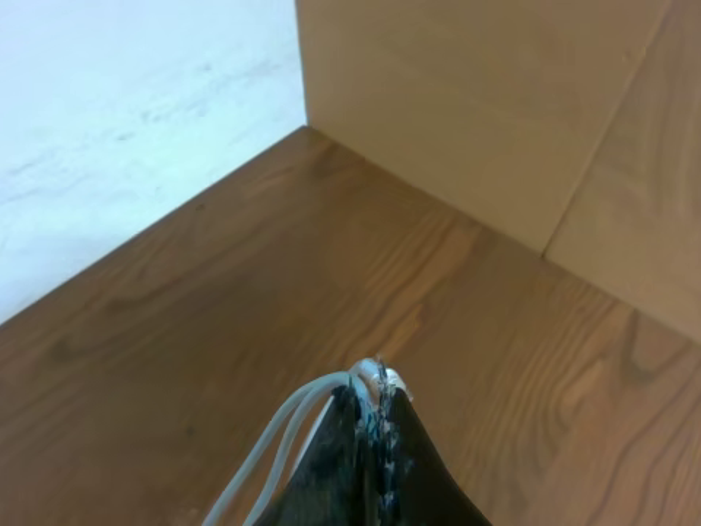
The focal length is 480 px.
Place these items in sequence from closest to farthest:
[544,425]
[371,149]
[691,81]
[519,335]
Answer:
1. [691,81]
2. [544,425]
3. [519,335]
4. [371,149]

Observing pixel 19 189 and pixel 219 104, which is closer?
pixel 19 189

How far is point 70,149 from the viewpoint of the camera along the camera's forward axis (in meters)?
0.485

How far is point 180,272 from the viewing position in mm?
574

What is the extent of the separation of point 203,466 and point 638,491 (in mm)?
400

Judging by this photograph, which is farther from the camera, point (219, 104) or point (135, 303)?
point (219, 104)

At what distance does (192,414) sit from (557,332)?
1.313ft

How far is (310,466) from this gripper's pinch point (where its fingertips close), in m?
0.033

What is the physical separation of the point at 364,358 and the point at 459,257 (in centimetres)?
18.7

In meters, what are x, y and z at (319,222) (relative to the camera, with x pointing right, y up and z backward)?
(-0.041, 0.053, -0.631)

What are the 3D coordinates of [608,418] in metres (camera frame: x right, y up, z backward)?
(0.260, -0.157, -0.470)

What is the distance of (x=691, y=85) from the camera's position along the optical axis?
38.2 centimetres

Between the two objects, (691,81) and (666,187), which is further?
(666,187)

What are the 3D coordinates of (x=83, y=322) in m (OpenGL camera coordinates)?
(-0.295, -0.065, -0.528)

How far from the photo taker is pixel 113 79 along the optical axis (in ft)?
1.578

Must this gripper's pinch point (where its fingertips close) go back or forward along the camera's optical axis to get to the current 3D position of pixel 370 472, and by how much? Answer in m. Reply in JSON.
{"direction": "back", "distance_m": 0.019}

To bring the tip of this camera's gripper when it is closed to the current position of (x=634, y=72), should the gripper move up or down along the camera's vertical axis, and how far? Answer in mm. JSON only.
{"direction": "up", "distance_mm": 201}

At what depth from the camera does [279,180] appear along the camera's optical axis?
68.2 centimetres

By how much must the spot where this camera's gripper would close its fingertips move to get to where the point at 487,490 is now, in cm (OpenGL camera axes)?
(12.2, -17.1, -33.1)

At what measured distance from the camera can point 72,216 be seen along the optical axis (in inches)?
20.69

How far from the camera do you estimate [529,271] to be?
0.586 metres

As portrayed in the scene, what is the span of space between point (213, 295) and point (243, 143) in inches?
9.46

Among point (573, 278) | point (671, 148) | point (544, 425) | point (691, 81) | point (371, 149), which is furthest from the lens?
point (371, 149)

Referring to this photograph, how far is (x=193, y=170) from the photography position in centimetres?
62.9

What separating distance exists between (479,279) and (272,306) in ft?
0.822

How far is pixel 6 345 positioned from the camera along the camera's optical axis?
50.9 centimetres

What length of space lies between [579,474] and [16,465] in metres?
0.517
